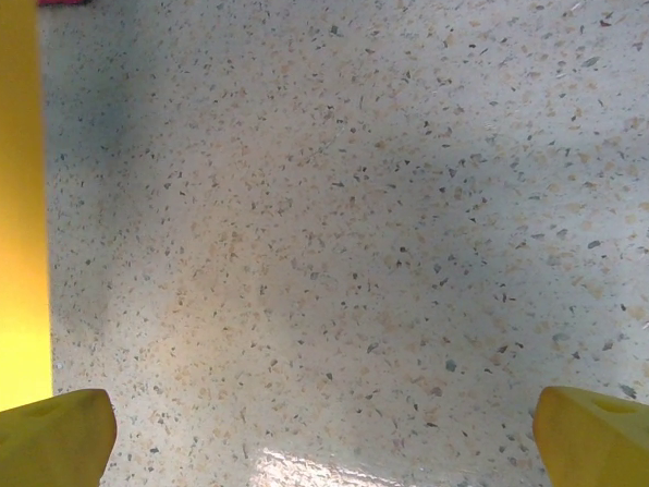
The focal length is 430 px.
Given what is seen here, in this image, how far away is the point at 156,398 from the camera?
0.20m

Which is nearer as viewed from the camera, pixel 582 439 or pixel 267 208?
pixel 582 439

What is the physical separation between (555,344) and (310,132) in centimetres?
12.2

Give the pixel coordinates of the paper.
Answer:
(4, 204)

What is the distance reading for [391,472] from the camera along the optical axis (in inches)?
5.93

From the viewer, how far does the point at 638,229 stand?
0.13 meters

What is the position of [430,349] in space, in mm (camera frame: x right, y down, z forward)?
(37, 37, 150)

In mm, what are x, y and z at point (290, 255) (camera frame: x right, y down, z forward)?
(-15, 5, 181)

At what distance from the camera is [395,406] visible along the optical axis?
153 millimetres

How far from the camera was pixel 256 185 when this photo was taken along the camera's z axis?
19.3 centimetres

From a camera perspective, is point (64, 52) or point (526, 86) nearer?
point (526, 86)

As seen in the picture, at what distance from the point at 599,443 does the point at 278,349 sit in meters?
0.12

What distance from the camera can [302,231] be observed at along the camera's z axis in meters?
0.18

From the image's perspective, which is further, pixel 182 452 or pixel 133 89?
pixel 133 89

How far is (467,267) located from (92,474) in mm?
122

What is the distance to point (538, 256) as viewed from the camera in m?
0.14

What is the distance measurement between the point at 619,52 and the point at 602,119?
0.02m

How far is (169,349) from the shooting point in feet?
0.67
